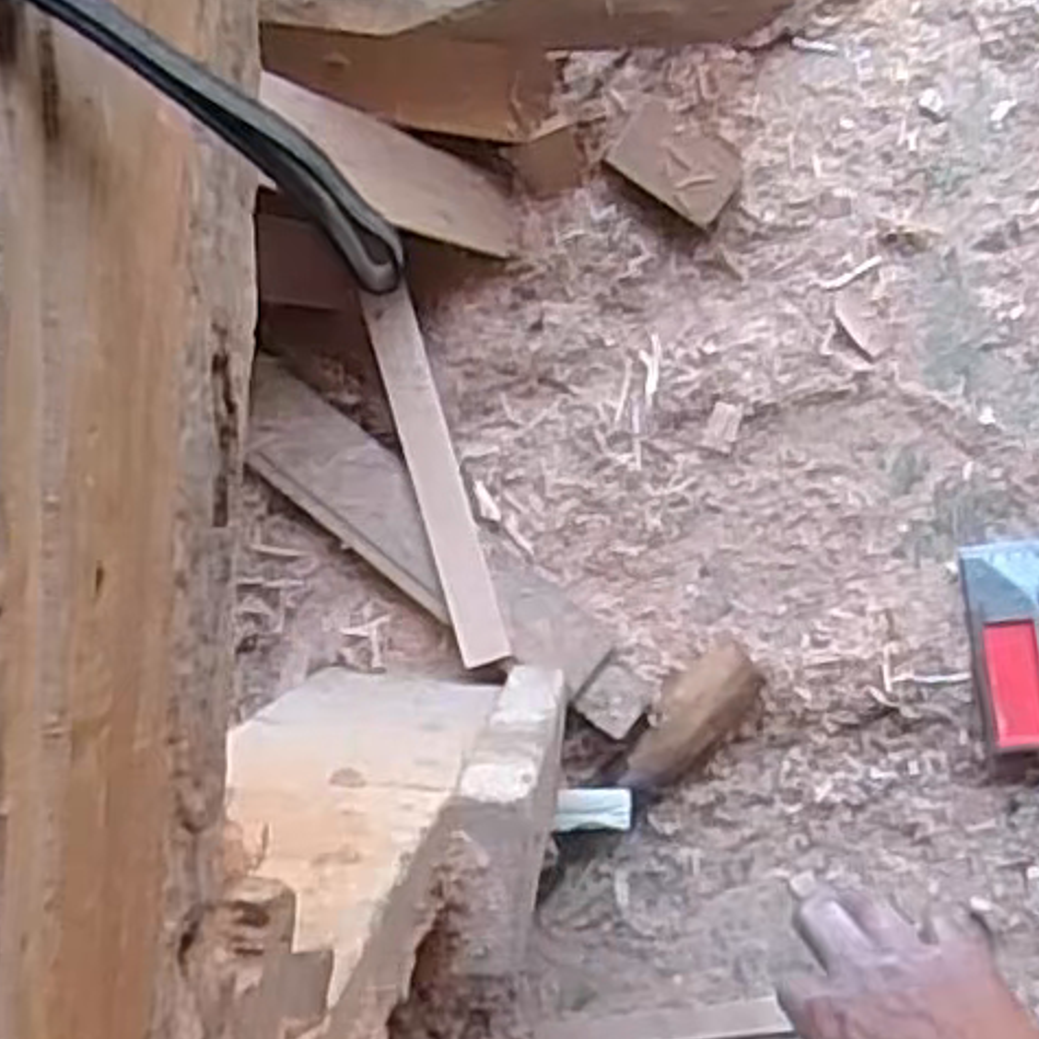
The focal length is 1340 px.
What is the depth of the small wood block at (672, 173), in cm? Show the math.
Endpoints: (621, 121), (734, 199)
Physical span ≈ 8.4 cm
Span in pixels = √((734 - 621)² + (199 - 121)²) = 137 px
Depth = focal length × physical span / span in pixels = 1340 × 8.4 / 137 = 82.2 cm
